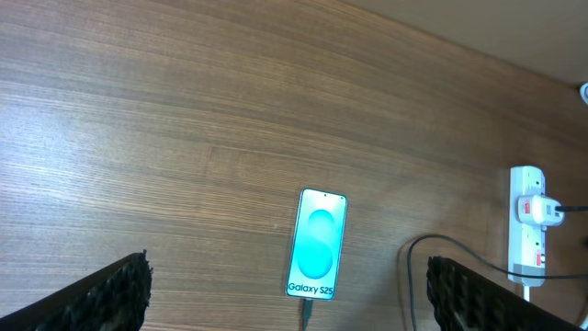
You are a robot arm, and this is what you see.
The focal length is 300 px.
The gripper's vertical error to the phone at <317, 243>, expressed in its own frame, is 20.7cm down.
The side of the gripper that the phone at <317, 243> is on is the right.
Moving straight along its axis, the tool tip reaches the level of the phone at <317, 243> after 25.5cm.
